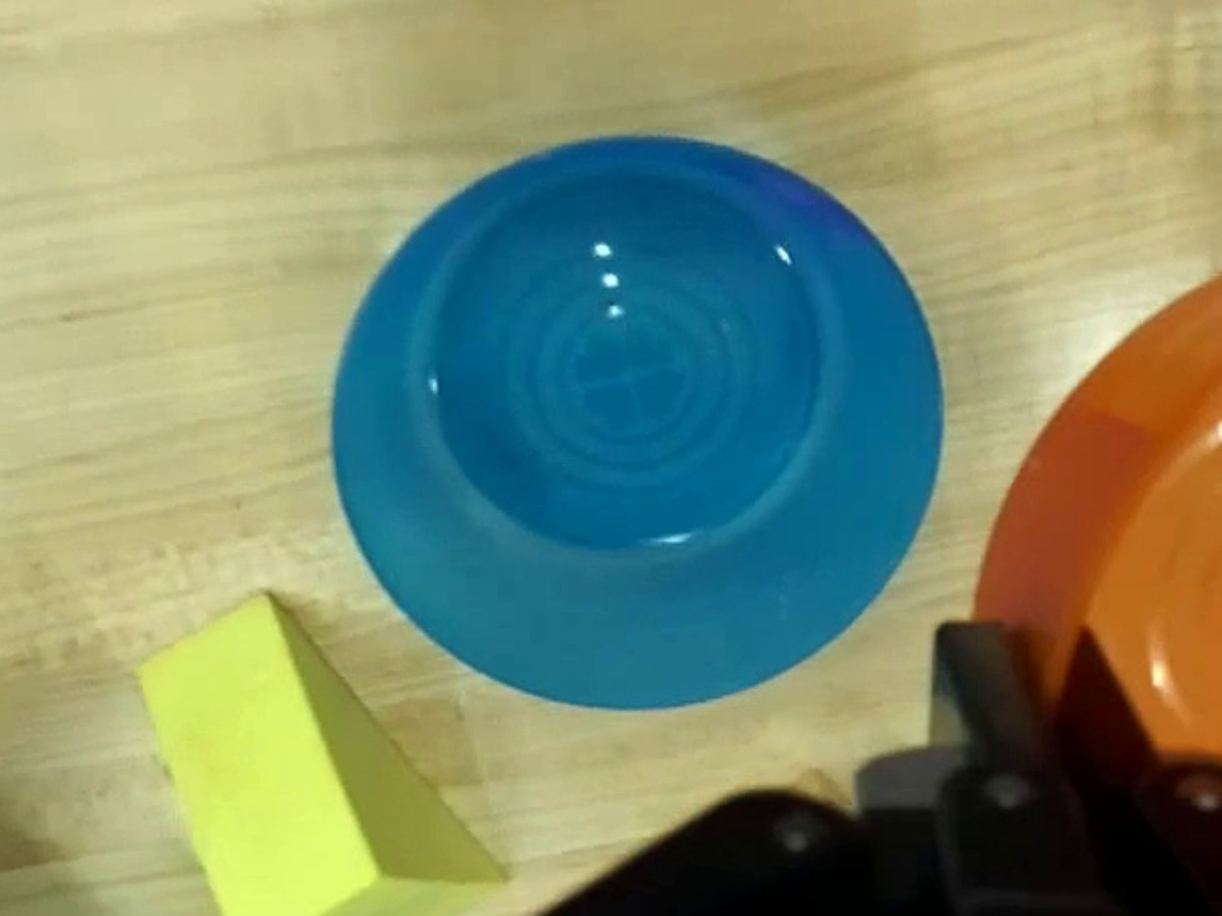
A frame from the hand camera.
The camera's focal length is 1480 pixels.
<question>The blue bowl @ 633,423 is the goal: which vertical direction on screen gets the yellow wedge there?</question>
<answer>Up.</answer>
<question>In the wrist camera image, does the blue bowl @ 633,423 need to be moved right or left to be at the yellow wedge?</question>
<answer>Left.</answer>
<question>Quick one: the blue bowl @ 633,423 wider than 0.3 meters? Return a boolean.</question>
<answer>False</answer>
